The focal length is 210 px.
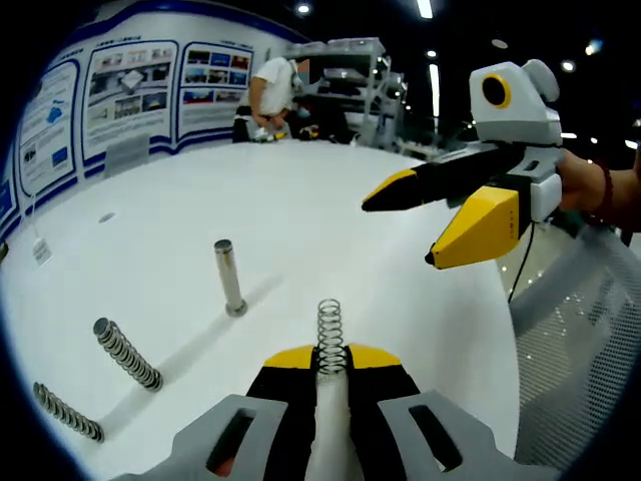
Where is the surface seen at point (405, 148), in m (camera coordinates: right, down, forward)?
(1.536, -1.886, 3.621)

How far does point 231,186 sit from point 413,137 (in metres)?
4.177

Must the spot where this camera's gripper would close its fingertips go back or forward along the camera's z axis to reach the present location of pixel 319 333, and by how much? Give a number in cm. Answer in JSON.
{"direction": "forward", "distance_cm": 2.1}

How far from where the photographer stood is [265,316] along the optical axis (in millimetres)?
147

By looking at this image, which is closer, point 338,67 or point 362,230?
point 362,230

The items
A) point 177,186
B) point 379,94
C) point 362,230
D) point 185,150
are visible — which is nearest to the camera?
point 362,230

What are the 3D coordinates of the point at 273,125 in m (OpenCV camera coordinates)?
(-0.374, -0.862, 1.319)

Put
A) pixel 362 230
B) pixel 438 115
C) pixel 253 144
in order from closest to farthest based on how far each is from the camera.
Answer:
pixel 362 230, pixel 253 144, pixel 438 115

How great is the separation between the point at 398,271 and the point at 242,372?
17.3 cm

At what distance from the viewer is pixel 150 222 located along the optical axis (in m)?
0.236

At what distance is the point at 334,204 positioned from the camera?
346 millimetres

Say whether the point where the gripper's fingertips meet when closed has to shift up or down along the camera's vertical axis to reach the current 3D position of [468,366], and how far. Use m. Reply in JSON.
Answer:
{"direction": "down", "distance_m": 0.034}

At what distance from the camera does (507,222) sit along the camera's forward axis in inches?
2.47

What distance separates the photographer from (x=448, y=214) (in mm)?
400

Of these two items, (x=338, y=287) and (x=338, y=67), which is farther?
(x=338, y=67)

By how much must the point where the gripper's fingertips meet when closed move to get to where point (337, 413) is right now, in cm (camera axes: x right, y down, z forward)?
(0.3, 3.6, -2.3)

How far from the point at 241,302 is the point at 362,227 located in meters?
0.194

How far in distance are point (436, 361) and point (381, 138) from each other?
3693 mm

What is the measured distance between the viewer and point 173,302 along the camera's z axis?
139mm

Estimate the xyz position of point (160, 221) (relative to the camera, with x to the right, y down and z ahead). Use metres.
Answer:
(-0.242, -0.035, 0.241)

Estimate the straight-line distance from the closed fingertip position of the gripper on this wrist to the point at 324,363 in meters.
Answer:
0.014

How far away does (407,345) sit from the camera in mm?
136

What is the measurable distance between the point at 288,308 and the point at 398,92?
374.3 cm

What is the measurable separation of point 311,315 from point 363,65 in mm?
2843

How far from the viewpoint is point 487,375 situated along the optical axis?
10.7 cm

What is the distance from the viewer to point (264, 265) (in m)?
0.197

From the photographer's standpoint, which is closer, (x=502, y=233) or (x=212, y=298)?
(x=502, y=233)
